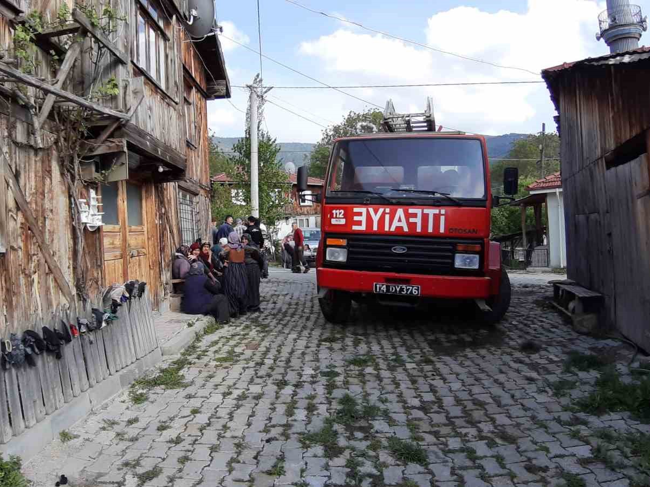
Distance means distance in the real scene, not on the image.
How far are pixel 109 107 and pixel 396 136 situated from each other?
399cm

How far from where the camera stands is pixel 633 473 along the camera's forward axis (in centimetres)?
365

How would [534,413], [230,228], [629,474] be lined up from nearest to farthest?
[629,474], [534,413], [230,228]

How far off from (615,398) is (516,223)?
27.4 meters

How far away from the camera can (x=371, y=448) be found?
4.11 metres

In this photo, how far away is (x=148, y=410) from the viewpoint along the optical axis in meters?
5.00

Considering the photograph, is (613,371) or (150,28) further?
(150,28)

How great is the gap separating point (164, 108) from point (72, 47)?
3131 mm

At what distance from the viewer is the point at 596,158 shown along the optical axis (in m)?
8.14

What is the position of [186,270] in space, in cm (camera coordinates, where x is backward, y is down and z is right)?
(-1002, 48, -249)

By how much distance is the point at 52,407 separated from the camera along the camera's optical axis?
4247 millimetres

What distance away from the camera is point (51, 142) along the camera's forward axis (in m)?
5.91

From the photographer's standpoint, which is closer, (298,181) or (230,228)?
(298,181)

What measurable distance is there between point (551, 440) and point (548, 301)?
691 centimetres

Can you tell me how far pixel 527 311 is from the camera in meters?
10.1

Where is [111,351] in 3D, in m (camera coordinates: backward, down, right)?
(-5.41, 1.05, -2.07)

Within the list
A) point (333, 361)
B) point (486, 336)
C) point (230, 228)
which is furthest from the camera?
point (230, 228)

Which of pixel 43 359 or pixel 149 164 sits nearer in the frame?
pixel 43 359

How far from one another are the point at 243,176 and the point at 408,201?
1943cm

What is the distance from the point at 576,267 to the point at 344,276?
4.39 meters

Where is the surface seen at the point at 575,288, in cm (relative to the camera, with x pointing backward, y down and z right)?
(-876, 69, 380)

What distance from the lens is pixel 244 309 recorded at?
410 inches

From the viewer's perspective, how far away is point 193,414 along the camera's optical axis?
486 cm
